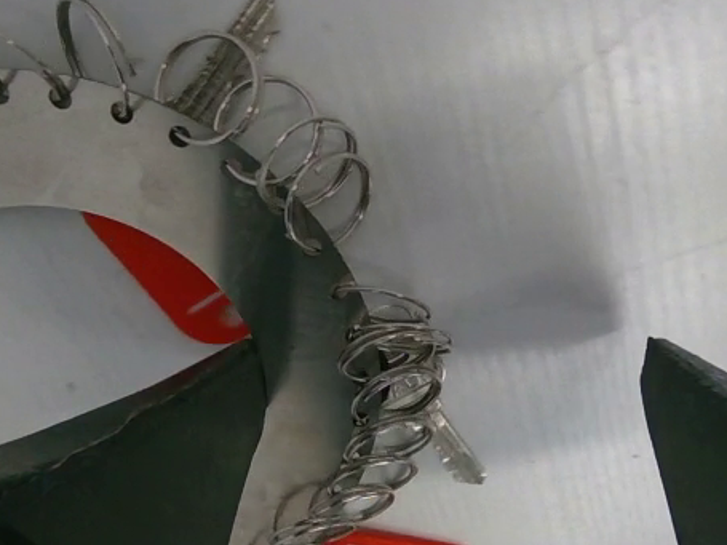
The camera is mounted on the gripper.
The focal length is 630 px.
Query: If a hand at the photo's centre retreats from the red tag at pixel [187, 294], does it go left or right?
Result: Right.
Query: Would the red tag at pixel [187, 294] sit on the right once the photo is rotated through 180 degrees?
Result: Yes.
